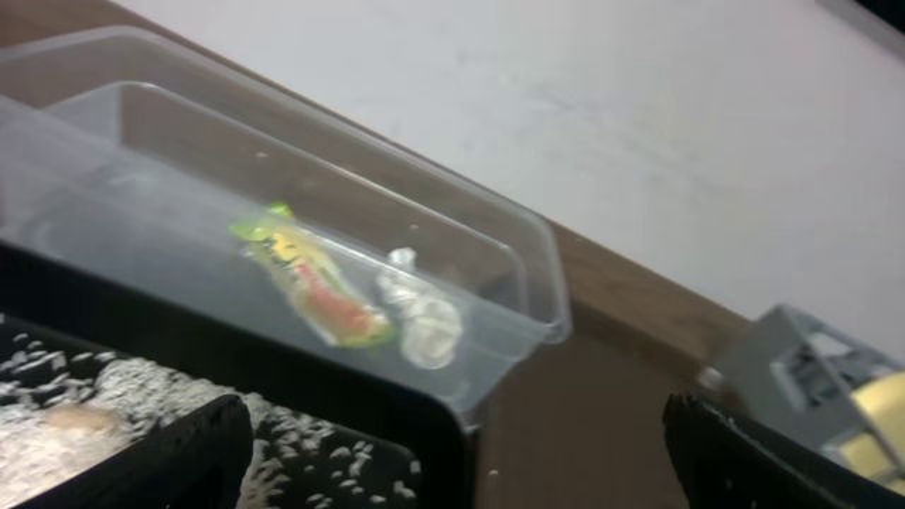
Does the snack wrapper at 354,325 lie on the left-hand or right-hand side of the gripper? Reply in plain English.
The snack wrapper at 354,325 is positioned to the gripper's left.
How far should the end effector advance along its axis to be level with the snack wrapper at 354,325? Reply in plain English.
Depth-wise, along the approach, the snack wrapper at 354,325 lies in front of the fingers by 145 millimeters.
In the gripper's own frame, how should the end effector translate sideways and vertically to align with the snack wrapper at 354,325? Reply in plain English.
Aligning the claw with the snack wrapper at 354,325 in the gripper's frame takes 57 millimeters left and 78 millimeters down.
